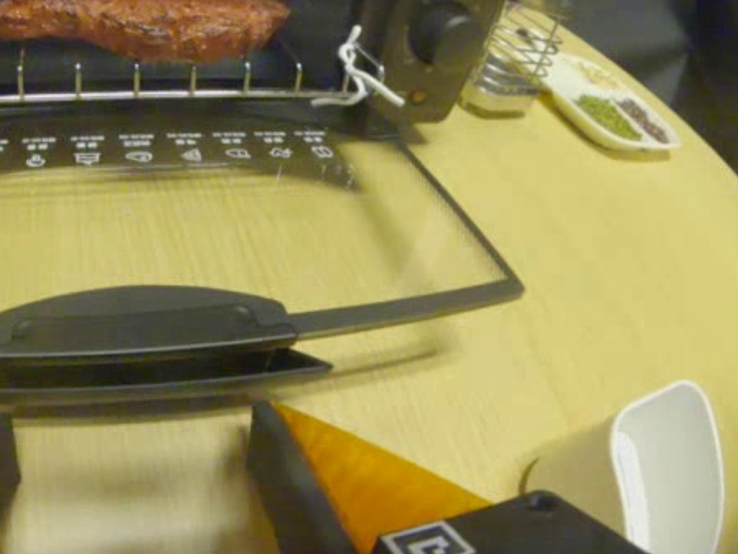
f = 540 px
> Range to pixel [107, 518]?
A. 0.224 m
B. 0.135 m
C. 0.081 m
B
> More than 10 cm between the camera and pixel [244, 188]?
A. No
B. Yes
B
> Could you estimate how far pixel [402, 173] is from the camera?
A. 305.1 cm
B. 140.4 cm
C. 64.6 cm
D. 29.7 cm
D
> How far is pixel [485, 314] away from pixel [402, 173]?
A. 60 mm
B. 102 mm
B
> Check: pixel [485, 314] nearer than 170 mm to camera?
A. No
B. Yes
A
